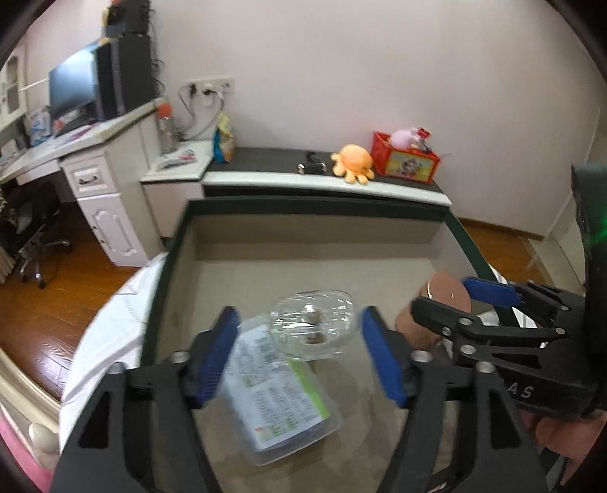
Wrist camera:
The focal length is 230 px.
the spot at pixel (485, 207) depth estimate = 57 inches
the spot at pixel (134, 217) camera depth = 33 inches
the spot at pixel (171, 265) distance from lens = 6 inches
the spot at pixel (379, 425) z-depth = 5 inches
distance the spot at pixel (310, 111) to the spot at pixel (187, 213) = 42 inches
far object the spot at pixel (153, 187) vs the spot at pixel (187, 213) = the spot at pixel (153, 187)
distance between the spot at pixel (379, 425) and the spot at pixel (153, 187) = 43 inches
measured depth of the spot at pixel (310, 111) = 40 inches
